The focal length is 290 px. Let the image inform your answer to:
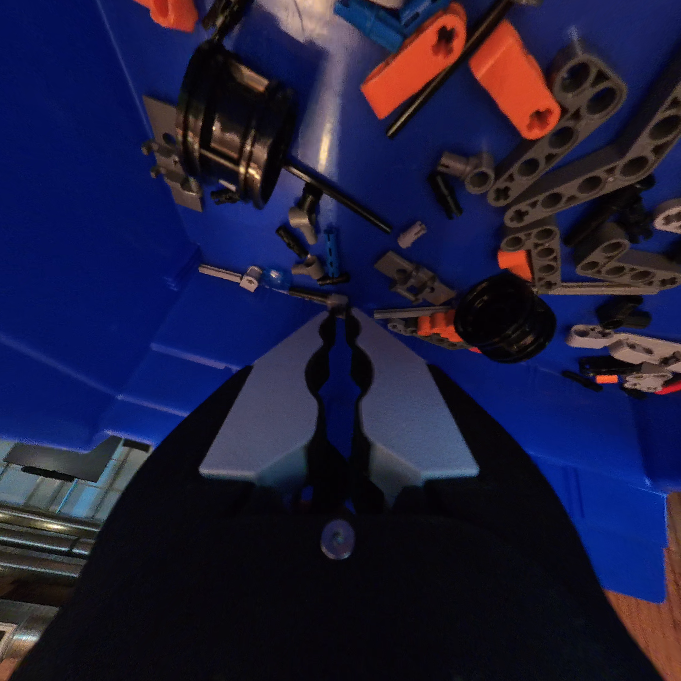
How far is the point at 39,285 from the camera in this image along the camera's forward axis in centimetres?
8.1

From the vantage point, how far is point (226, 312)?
0.151m

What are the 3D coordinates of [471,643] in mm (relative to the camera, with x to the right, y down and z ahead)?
(18, 41, 39)

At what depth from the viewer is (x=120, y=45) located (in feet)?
0.257

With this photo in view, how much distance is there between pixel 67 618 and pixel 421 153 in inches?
4.92

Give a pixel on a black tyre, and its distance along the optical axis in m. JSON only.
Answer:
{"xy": [504, 319], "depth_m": 0.106}

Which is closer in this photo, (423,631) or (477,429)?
(423,631)

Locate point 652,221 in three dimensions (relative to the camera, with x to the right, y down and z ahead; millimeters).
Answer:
(93, -35, 85)

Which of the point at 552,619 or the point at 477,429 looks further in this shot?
the point at 477,429

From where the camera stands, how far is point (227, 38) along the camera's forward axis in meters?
0.073

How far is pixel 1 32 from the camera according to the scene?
0.058 m

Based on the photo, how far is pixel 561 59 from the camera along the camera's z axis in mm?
60

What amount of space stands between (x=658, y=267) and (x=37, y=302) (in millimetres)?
189

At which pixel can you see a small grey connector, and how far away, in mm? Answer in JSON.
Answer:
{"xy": [334, 300], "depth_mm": 148}

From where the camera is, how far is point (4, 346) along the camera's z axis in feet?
0.258

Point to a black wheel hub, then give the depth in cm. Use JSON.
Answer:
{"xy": [228, 121], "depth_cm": 6.9}

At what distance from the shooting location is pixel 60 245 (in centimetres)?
8.3

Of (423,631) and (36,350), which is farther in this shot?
(36,350)

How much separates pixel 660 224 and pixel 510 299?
1.67 inches

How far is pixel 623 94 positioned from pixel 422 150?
0.140 ft
